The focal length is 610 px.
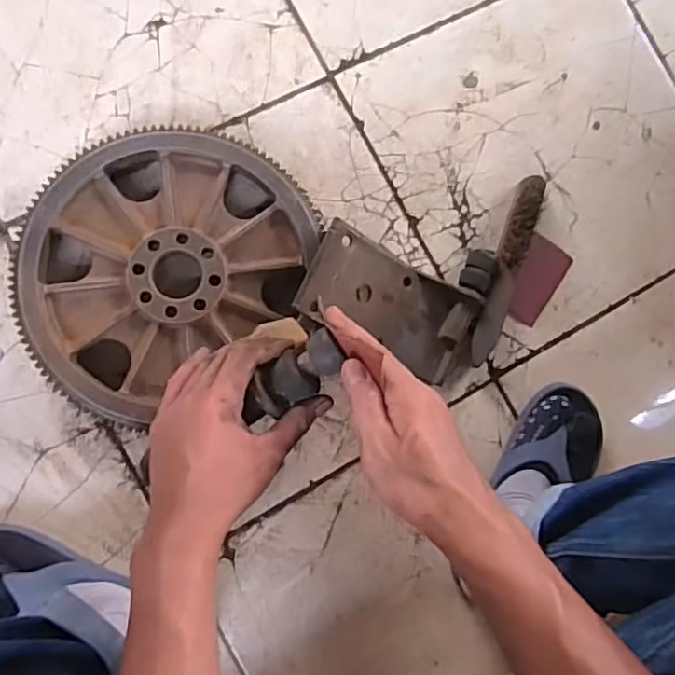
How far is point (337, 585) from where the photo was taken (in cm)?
66.9

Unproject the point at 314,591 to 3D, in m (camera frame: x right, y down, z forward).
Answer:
(-0.025, 0.276, 0.664)

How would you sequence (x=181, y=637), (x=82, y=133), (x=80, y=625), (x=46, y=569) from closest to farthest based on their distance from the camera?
(x=181, y=637)
(x=80, y=625)
(x=46, y=569)
(x=82, y=133)

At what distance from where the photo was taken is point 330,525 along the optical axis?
2.214 feet

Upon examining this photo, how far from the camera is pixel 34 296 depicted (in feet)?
2.007

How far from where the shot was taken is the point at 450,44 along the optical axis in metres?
0.746

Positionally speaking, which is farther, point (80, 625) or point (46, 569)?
point (46, 569)

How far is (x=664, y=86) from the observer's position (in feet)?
2.557

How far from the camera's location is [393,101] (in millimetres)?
730

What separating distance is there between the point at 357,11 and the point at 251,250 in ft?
1.075

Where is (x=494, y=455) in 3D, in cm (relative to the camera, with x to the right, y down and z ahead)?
(18.2, 13.7, 70.8)

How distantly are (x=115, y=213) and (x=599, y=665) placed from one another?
0.574 metres

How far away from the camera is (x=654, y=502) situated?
17.18 inches

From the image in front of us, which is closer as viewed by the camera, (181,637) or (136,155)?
(181,637)

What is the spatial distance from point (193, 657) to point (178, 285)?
44.0cm

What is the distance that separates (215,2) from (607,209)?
0.531 meters

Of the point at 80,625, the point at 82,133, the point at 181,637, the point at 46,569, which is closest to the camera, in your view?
the point at 181,637

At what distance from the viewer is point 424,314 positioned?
2.283ft

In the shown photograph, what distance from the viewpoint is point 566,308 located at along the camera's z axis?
2.410 feet

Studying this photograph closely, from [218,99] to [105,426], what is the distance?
0.387 metres

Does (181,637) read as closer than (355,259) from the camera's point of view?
Yes

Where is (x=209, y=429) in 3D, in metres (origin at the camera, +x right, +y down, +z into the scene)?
(-0.078, 0.056, 0.370)

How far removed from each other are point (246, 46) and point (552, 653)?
67.5 cm
